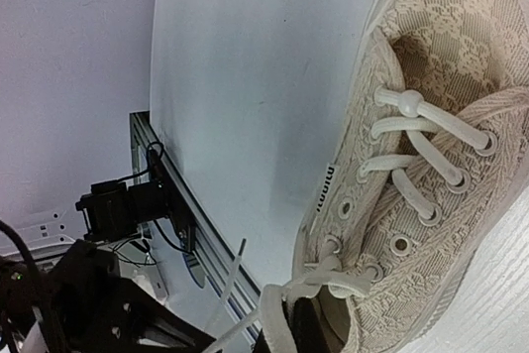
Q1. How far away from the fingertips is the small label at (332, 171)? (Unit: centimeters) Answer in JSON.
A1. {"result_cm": 6.9}

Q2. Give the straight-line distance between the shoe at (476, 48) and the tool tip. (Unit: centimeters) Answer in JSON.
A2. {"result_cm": 10.7}

